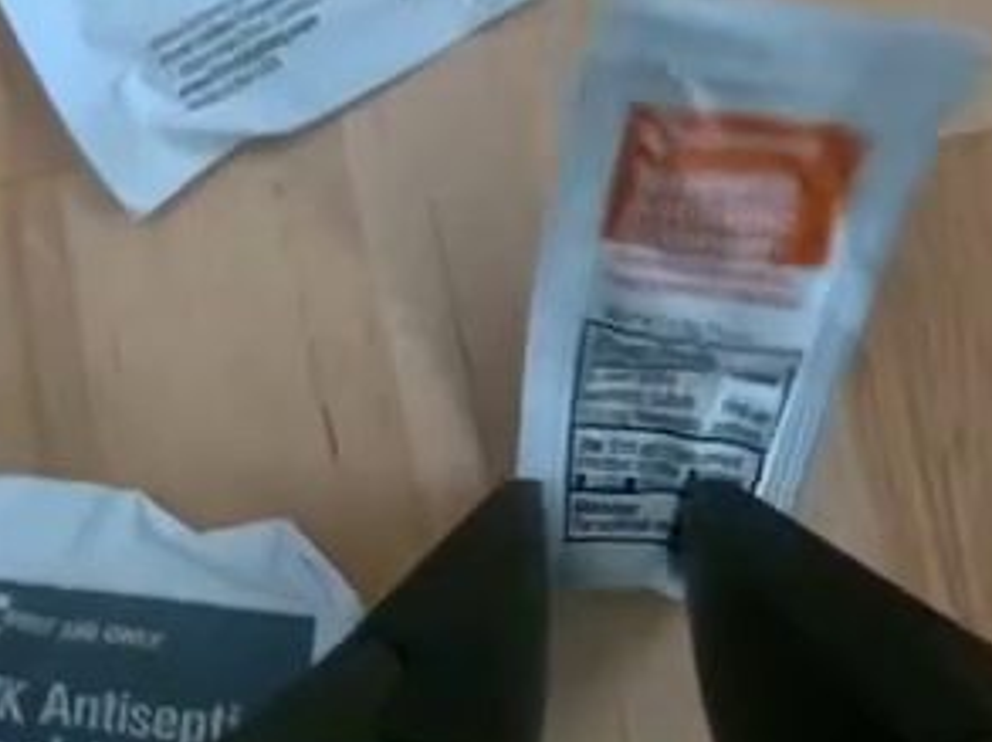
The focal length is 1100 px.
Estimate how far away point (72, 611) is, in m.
0.11
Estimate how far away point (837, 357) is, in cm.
10.6
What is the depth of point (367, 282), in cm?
11.1
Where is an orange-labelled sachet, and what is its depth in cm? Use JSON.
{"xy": [726, 299], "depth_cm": 10.3}
